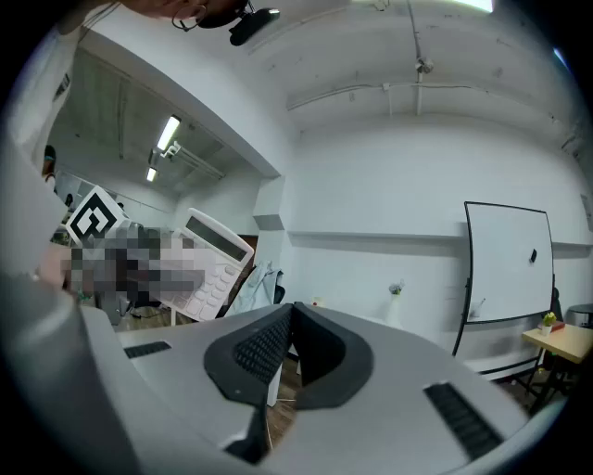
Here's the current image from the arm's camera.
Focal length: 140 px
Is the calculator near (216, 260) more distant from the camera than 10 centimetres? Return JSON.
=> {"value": true}
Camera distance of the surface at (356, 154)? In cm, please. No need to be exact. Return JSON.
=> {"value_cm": 141}
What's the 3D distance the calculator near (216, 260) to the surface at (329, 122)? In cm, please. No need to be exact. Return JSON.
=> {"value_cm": 237}
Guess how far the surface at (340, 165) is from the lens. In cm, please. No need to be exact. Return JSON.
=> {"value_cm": 147}
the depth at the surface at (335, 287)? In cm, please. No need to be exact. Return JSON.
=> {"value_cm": 132}
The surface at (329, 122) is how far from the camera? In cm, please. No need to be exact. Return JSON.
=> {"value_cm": 172}
